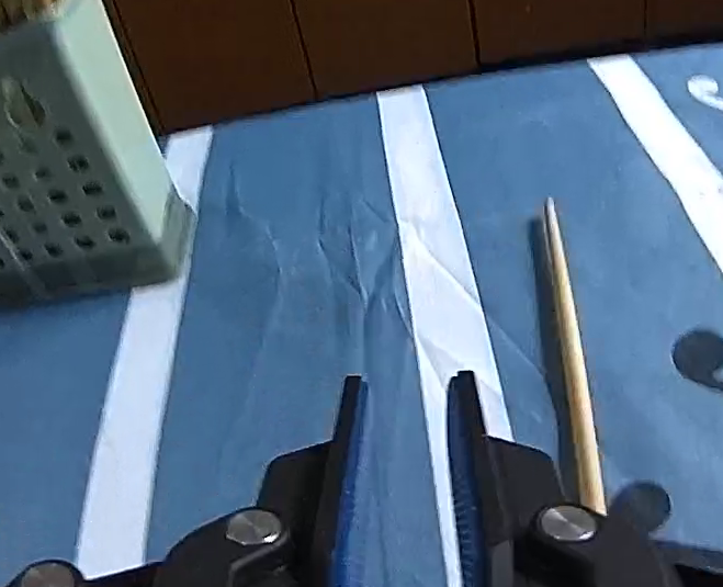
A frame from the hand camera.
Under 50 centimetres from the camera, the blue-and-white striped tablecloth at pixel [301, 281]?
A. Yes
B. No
A

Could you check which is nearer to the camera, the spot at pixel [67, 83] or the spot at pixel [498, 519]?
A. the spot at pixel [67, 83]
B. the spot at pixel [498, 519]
B

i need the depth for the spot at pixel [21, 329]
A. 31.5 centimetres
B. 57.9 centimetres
A

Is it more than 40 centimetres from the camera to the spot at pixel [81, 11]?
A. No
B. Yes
A

